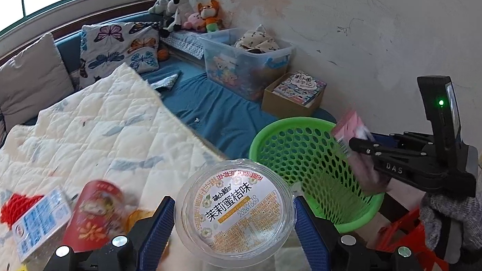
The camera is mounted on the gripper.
Width-wise, the printed label at column 237, row 205 comes in at 5.1 cm.
As for the white quilt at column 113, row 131 and the red cup, the farther away is the white quilt.
Of the green perforated trash basket and the printed label at column 237, row 205, the one nearer the lens is the printed label.
